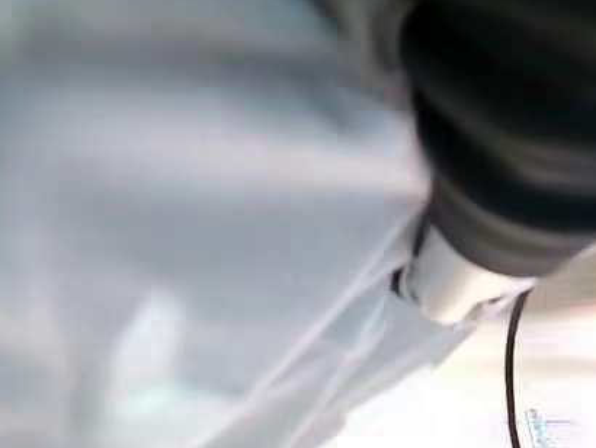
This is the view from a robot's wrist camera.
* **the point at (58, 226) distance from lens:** 0.07 m.
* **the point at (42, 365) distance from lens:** 0.08 m.
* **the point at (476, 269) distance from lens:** 0.08 m.
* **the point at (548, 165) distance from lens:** 0.06 m.
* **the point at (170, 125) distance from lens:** 0.07 m.
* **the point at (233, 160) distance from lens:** 0.07 m.
